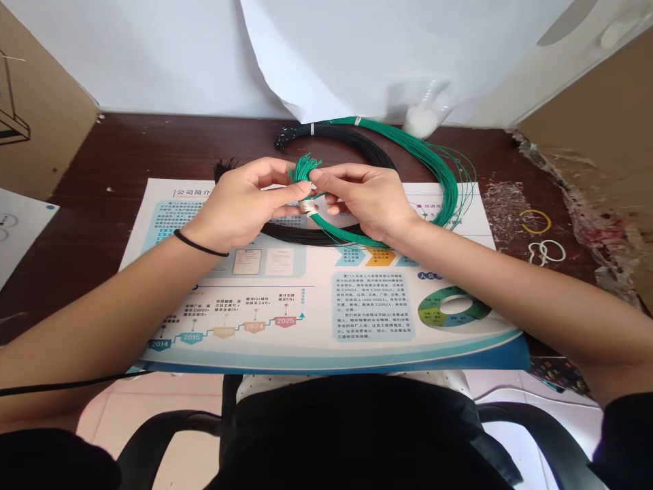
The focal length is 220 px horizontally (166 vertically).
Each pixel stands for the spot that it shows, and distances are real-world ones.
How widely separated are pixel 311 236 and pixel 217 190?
0.11 m

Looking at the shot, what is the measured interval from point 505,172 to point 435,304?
264 mm

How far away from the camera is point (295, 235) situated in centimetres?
24.3

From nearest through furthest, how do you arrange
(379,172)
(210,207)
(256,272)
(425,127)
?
1. (210,207)
2. (379,172)
3. (256,272)
4. (425,127)

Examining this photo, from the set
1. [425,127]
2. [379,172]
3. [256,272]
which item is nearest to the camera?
[379,172]

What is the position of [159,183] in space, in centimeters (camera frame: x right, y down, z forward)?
(-20.9, -10.2, 27.4)

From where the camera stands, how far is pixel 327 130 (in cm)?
30.8

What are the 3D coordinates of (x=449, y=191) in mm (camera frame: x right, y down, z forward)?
(154, -88, 272)

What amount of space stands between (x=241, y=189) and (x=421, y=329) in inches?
9.62

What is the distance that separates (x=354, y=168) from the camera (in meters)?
0.21

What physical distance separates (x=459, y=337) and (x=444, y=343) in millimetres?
17

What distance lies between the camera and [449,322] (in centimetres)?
22.2

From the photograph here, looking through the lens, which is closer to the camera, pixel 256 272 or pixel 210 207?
pixel 210 207

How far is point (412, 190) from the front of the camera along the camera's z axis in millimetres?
288

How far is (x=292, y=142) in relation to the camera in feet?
1.02

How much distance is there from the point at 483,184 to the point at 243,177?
0.995 feet

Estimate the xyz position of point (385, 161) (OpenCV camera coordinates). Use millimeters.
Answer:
(75, -142, 279)

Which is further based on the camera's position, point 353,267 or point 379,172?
point 353,267

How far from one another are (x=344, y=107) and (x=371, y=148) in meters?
0.10

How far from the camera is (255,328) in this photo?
0.21m

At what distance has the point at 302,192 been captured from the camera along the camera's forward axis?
0.686 ft

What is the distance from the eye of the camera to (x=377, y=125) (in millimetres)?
313
